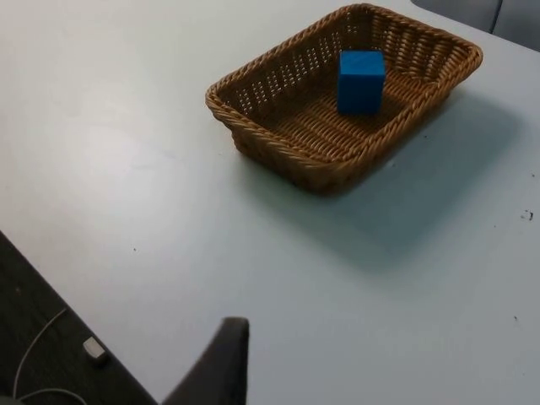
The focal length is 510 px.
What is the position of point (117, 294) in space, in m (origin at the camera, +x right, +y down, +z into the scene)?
(-0.137, 0.070, 0.468)

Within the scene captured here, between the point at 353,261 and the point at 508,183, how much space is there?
0.205 metres

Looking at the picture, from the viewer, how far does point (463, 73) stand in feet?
1.935

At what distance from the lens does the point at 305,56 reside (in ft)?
2.142

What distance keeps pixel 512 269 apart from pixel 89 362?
1.061m

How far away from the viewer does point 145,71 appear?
711 mm

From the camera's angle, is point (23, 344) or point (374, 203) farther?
point (23, 344)

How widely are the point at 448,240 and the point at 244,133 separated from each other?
23.2cm

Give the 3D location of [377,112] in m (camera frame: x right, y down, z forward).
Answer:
(0.132, -0.127, 0.627)

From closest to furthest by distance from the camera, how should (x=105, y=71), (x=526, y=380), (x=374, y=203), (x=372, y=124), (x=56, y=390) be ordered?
(x=526, y=380)
(x=374, y=203)
(x=372, y=124)
(x=105, y=71)
(x=56, y=390)

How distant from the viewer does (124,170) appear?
1.901ft

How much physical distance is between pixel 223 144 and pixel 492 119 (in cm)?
32.9

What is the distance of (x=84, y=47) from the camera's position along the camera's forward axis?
75.3 cm

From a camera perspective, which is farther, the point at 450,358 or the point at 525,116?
the point at 525,116

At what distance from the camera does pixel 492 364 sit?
1.370ft

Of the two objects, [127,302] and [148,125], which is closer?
[127,302]

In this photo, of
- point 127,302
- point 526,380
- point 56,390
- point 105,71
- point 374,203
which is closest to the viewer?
point 526,380

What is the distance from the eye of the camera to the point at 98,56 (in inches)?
29.02

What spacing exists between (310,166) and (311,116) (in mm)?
162

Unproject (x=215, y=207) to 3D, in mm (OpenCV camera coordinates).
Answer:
(-56, -11, 539)

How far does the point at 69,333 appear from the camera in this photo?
51.38 inches

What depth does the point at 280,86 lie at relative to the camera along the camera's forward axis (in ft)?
2.085

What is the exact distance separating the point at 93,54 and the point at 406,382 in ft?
1.999
